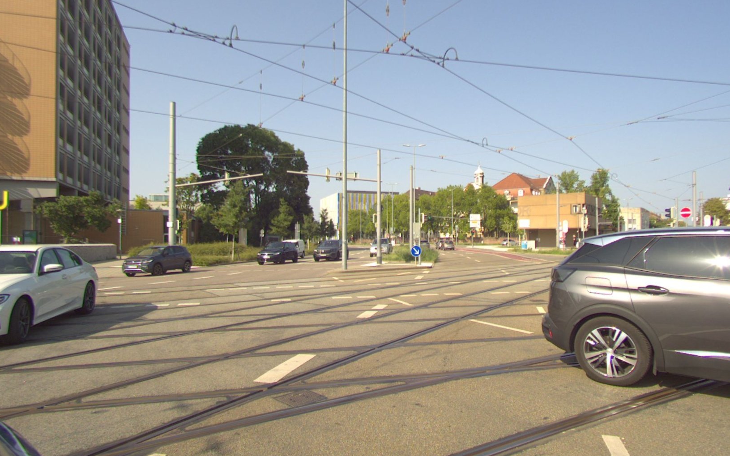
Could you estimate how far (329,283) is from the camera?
14758 millimetres

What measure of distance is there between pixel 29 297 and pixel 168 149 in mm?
24969

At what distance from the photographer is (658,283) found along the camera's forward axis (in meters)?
4.18

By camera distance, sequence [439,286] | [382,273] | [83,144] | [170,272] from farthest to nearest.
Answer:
[83,144], [170,272], [382,273], [439,286]

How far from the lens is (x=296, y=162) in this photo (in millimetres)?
70306

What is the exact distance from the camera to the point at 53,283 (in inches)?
315

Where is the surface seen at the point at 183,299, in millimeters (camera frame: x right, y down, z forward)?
(-4402, 1683, 10978)

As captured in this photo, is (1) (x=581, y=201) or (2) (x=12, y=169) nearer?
(2) (x=12, y=169)

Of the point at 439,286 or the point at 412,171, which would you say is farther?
the point at 412,171

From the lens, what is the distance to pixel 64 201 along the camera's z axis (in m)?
52.3

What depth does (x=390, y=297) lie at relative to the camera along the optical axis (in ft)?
34.7

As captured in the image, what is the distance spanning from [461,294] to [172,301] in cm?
697

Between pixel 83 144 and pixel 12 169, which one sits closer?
pixel 12 169

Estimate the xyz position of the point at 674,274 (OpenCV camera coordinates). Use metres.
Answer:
(2.89, 0.42, 4.09)

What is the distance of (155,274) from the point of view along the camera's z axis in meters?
23.8

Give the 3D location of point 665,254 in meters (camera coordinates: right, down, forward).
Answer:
(2.91, 0.25, 4.24)

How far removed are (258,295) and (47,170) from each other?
45.4m

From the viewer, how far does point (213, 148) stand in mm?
71580

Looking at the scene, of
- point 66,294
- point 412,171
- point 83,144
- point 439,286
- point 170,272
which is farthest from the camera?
point 83,144

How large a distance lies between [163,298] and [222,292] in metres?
1.76

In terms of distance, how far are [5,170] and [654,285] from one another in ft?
183

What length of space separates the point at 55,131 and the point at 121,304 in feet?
150

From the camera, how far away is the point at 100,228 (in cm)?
4619
